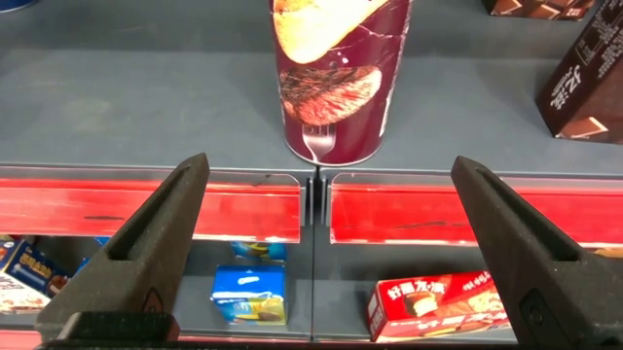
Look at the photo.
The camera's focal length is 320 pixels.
The camera sees the maroon can at <341, 77> at a depth of 15.2 centimetres.
The point at <546, 88> lies at roughly 22.1 centimetres from the camera.
Going straight from the point at <546, 88> to the maroon can at <341, 77> covers 16.8 centimetres.
In this image, the point at <252, 39> is behind the point at <333, 171> by roughly 10.1 centimetres.
The picture puts the point at <408, 336> at a depth of 46.2 centimetres.
Along the camera's viewing axis, the point at <266, 214> is 20.0 centimetres out.
The point at <354, 298> appears at a camera distance of 54.0 centimetres.
